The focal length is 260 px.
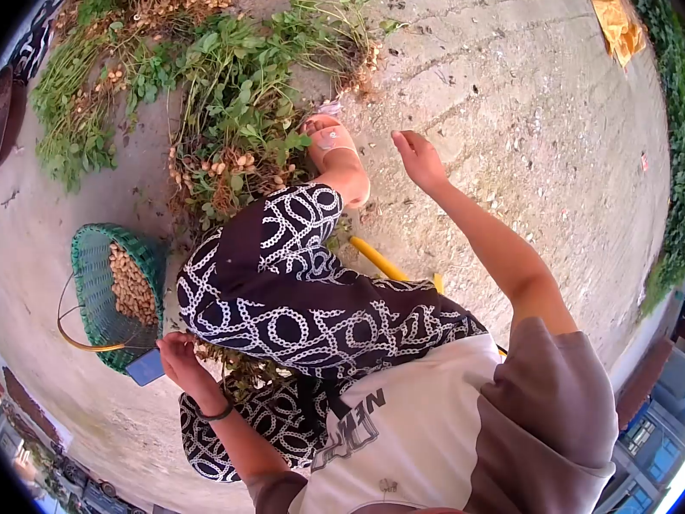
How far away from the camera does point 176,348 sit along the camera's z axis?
38.1cm

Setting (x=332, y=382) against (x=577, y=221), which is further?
(x=577, y=221)

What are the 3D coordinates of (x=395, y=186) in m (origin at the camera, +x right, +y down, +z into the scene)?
(0.152, -0.203, 0.727)

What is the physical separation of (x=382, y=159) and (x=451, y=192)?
1.228ft

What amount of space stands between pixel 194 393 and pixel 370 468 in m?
0.297

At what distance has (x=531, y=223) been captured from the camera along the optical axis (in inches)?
37.50

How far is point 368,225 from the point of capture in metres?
0.754

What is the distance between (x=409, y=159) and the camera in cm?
39.4

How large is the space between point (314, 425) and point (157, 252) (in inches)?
21.14

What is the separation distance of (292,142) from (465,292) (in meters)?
0.859

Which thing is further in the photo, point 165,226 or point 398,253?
point 398,253

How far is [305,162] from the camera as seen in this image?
0.637 m

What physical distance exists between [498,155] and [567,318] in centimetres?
74.4

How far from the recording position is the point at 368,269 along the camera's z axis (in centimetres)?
79.5

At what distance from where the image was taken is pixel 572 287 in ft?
4.219

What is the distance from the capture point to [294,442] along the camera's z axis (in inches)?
16.13

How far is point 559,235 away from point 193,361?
1585 mm

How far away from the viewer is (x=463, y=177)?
76.2 centimetres

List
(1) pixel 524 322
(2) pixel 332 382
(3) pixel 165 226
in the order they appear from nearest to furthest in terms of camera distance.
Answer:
(1) pixel 524 322, (2) pixel 332 382, (3) pixel 165 226

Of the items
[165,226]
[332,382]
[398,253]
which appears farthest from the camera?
[398,253]

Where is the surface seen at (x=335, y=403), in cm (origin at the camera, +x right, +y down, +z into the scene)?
(-1.5, 24.5, 39.3)

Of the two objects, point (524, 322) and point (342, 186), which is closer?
point (524, 322)

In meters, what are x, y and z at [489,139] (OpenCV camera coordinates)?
(0.506, -0.408, 0.746)
